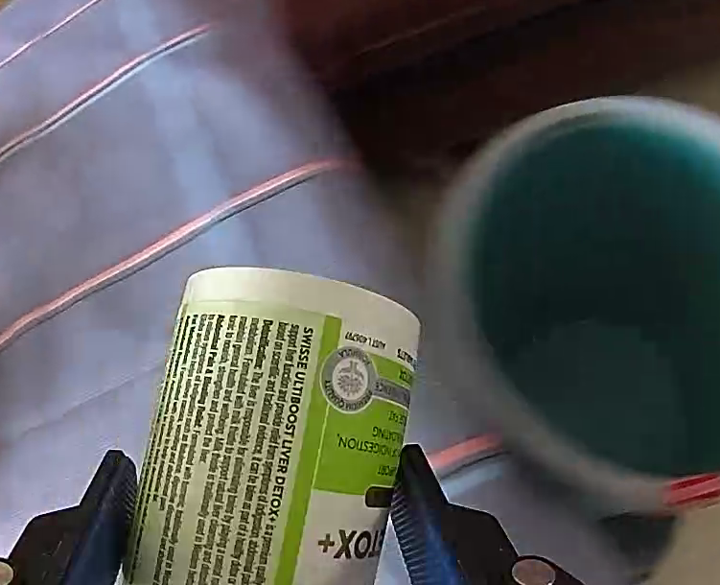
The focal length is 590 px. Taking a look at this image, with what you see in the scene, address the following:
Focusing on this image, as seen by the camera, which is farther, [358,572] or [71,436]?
[71,436]

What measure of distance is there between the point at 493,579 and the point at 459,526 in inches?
0.52

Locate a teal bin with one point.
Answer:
(645,311)

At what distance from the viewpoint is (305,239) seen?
252mm

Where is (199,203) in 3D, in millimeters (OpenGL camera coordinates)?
(-77, 44, -277)

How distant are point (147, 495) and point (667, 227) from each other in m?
0.403

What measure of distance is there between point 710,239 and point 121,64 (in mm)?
423

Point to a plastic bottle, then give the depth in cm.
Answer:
(262,493), 8.8 cm

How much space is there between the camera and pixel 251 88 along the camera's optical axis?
0.311 m

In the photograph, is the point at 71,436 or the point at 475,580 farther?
the point at 71,436

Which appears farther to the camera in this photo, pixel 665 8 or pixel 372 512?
pixel 665 8

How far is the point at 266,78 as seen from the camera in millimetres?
325

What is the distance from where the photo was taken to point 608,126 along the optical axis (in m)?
0.334

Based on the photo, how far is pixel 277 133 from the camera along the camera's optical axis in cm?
28.9

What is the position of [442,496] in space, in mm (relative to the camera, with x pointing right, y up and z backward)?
(15, -35, -99)

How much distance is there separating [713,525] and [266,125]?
2.116 ft

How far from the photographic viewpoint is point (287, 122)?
0.295 metres

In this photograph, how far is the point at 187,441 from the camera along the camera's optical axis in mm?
92

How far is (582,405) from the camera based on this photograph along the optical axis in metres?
0.459
